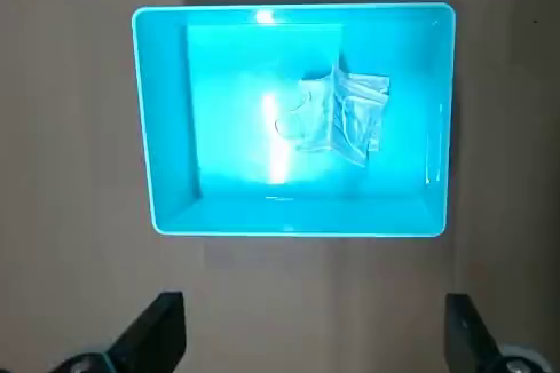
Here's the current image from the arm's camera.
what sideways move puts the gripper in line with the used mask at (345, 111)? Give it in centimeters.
Probably 0.7cm right.

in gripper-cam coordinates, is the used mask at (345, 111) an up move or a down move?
Up, in its own frame.

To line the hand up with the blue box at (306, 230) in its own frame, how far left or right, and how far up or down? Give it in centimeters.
Move the gripper 3.5cm left and 7.1cm down.

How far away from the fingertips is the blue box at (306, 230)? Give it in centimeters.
Looks like 33.2cm.

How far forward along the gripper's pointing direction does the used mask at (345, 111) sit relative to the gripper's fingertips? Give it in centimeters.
39.1cm ahead.

